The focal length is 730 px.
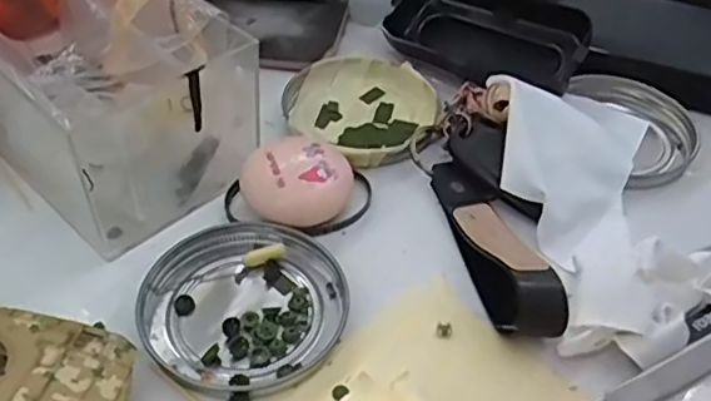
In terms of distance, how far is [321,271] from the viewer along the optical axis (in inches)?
11.99

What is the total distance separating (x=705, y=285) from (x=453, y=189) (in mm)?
112

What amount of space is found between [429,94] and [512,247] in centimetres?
11.6

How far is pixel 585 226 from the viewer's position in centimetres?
31.1

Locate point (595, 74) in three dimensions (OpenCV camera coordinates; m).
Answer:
(0.130, -0.068, 0.395)

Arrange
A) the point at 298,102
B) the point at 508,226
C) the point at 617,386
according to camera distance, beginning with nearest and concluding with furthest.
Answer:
1. the point at 617,386
2. the point at 508,226
3. the point at 298,102

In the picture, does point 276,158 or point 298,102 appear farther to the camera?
point 298,102

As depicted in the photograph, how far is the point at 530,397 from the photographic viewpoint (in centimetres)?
26.5

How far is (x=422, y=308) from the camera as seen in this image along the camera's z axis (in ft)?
0.966

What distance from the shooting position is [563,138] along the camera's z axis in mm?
345

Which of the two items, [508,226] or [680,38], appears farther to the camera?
[680,38]

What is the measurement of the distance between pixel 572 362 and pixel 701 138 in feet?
0.527

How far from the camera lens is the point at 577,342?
270 millimetres

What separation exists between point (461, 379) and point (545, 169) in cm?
10.8

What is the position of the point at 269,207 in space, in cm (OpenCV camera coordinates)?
(-3.7, 0.3, 31.0)

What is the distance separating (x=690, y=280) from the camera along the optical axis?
0.952 feet

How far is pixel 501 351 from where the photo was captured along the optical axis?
0.280 meters

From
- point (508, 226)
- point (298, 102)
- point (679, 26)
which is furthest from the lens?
point (679, 26)

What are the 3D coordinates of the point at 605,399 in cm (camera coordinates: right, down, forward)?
(9.1, 7.2, 26.4)

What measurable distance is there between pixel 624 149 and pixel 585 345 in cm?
12.5

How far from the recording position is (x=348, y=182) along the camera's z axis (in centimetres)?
32.2

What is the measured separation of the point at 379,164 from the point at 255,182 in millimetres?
66

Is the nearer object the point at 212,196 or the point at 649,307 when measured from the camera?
the point at 649,307
